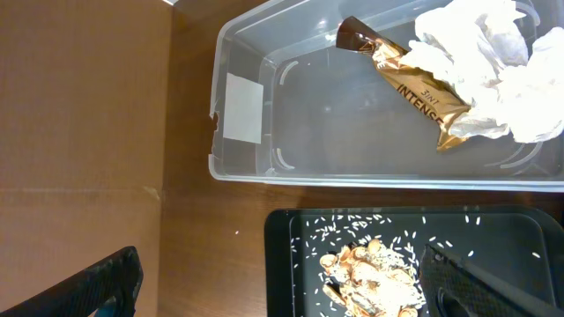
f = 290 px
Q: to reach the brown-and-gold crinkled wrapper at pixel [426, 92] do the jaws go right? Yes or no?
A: Yes
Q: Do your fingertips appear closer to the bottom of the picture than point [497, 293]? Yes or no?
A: No
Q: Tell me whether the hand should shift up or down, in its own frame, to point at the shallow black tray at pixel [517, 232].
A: Down
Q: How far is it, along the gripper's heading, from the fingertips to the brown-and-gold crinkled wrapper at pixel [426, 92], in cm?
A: About 18.8 cm
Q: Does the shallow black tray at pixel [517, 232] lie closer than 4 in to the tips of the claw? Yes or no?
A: No
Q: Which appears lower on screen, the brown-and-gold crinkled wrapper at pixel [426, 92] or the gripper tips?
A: The gripper tips
